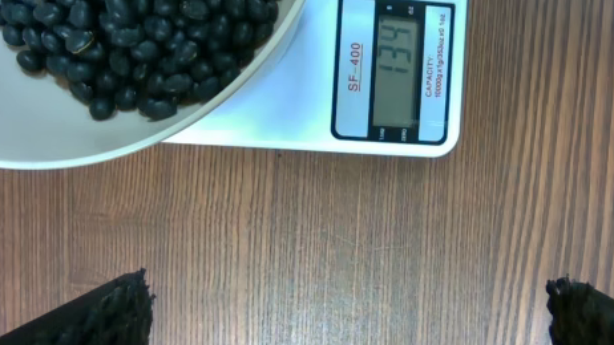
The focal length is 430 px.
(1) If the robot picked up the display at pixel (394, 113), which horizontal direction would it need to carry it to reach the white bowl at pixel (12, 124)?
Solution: left
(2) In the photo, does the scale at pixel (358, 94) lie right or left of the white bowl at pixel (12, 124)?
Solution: right
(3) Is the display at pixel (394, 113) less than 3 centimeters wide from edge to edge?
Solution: Yes
